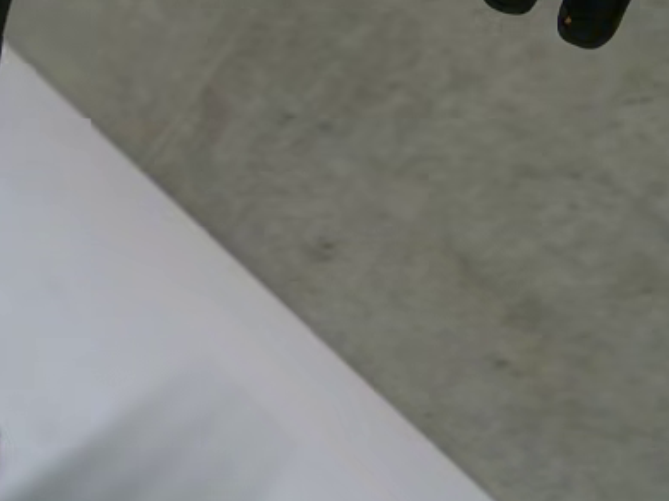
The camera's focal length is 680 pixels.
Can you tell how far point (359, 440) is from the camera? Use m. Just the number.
0.597
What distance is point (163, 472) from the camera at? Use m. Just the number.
0.427
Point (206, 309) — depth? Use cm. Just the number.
59.4
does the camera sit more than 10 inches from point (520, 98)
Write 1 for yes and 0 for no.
1
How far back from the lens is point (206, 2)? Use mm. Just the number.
665
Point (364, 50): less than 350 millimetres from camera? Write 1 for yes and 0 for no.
0
